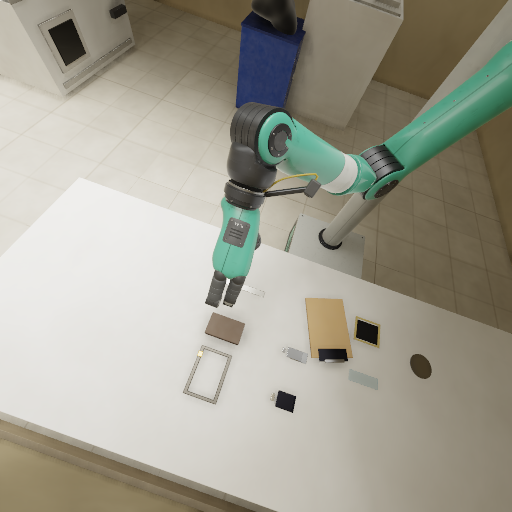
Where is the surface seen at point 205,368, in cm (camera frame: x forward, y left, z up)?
(60.9, 13.6, -30.3)

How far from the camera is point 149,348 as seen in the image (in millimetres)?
609

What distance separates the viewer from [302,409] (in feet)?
1.98

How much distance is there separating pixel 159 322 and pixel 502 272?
273.7 cm

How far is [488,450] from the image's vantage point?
0.63 m

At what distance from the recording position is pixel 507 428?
665 mm

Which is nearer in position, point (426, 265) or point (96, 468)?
point (96, 468)

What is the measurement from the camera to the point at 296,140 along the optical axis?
31.5 cm

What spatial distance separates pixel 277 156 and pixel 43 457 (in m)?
1.48

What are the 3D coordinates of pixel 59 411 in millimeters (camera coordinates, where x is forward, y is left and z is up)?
(524, 456, -361)

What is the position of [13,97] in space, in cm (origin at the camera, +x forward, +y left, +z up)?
(193.7, 208.1, 136.0)

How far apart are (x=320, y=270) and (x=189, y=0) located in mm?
4258

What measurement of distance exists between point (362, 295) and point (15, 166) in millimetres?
2426

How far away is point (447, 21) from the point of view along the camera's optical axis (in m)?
2.50

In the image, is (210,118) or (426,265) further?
(210,118)

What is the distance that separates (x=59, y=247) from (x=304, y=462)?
2.967ft

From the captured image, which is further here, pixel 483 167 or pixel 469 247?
pixel 483 167

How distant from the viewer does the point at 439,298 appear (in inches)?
68.16

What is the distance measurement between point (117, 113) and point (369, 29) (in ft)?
7.31

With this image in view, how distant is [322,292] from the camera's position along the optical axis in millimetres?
762

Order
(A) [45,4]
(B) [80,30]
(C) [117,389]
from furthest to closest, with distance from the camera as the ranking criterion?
(B) [80,30] → (A) [45,4] → (C) [117,389]

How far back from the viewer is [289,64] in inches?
75.50

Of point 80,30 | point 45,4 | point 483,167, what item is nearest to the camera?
point 45,4
